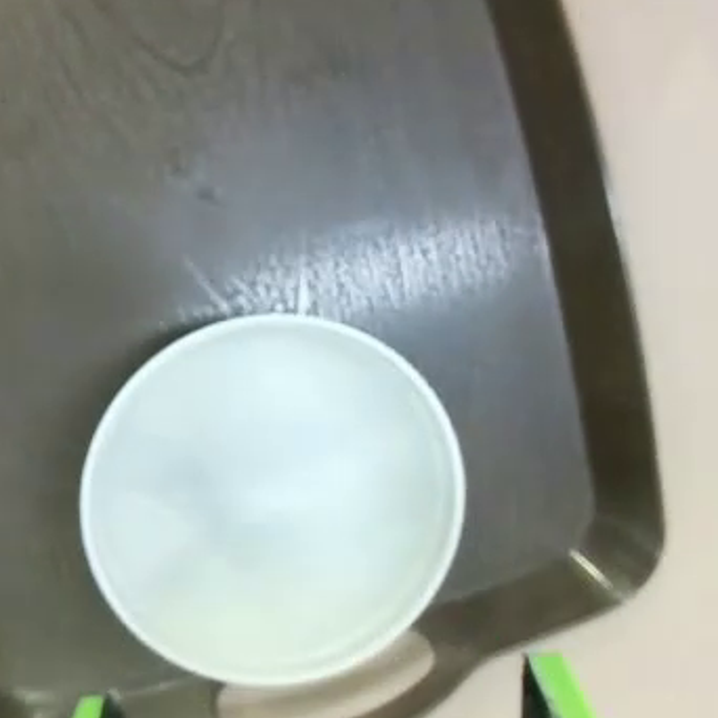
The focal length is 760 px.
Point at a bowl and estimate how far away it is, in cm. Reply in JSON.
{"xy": [276, 498], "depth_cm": 26.3}
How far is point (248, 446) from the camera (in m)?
0.261
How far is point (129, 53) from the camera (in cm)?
24.2
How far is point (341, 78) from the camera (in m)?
0.255
